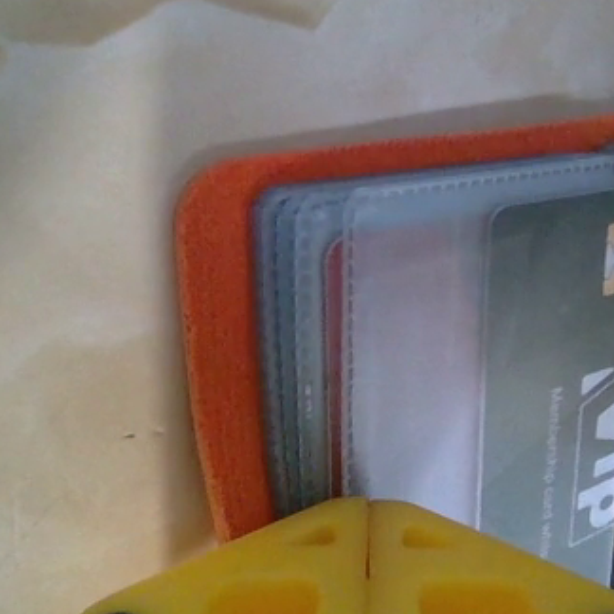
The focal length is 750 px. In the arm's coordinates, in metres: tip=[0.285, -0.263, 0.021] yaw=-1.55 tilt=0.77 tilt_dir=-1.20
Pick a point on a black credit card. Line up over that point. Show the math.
Black credit card: pixel (582, 376)
Where the gripper would land: (323, 510)
Gap right in the picture ≈ 0.036 m
Gap up in the picture ≈ 0.014 m
Picture right, in the arm's axes = (cos(yaw), sin(yaw)) = (cos(-1.55), sin(-1.55)) = (0.021, -1.000)
Picture up, in the arm's axes = (-sin(yaw), cos(yaw)) = (1.000, 0.021)
Move = gap right · picture right + gap up · picture up = 0.036 · (0.021, -1.000) + 0.014 · (1.000, 0.021) = (0.015, -0.036) m
Goal = tip + move = (0.285, -0.263) + (0.015, -0.036) = (0.300, -0.299) m
Length of the move = √(0.015² + (-0.036)²) = 0.039 m
Lined up to begin with (within 0.02 m)? 0.039 ≥ 0.02, so no
